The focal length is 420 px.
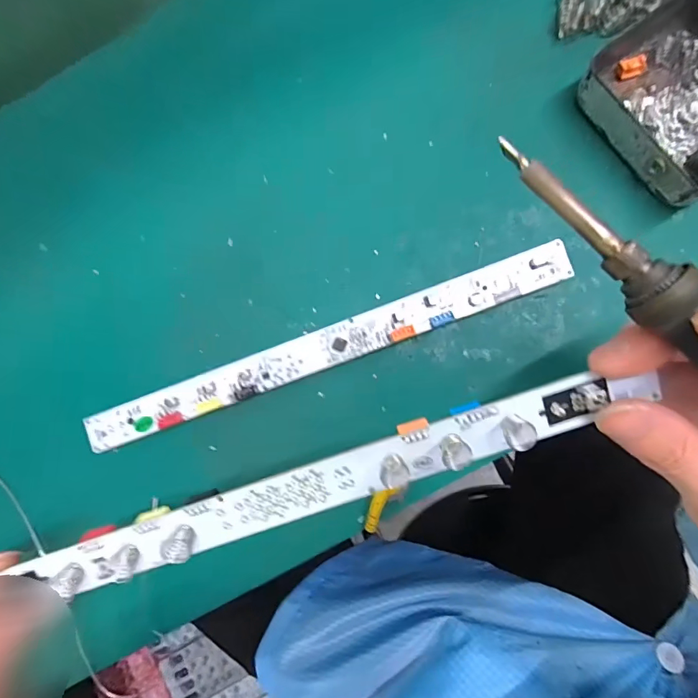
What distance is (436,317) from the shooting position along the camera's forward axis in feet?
0.762

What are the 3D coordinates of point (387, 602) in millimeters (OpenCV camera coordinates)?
(37, 248, 415)

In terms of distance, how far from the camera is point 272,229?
261 mm

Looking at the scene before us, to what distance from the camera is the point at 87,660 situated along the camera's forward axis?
25.0cm

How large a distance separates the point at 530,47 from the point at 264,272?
0.671ft

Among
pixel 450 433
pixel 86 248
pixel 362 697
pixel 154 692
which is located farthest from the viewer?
pixel 154 692

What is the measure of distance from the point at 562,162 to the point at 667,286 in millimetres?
141

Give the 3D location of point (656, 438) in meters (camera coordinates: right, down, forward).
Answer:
(0.113, 0.033, 0.156)

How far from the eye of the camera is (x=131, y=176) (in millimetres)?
269

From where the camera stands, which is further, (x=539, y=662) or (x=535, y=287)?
(x=539, y=662)

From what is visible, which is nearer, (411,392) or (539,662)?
(411,392)

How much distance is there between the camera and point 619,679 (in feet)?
1.098

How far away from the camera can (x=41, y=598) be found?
7.52 inches

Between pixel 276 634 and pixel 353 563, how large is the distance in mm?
104

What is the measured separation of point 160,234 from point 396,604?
1.277 feet

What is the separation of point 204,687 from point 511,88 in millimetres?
901

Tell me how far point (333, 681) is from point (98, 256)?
420mm

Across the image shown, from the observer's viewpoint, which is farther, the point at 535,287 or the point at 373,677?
the point at 373,677

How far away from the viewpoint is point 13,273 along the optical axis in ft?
0.902

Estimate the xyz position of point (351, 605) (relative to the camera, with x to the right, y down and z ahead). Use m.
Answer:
(0.003, 0.255, 0.422)

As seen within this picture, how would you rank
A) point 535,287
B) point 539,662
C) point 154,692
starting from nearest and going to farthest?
point 535,287, point 539,662, point 154,692

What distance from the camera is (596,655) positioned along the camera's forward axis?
342 mm

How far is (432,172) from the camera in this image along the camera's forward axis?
250 mm
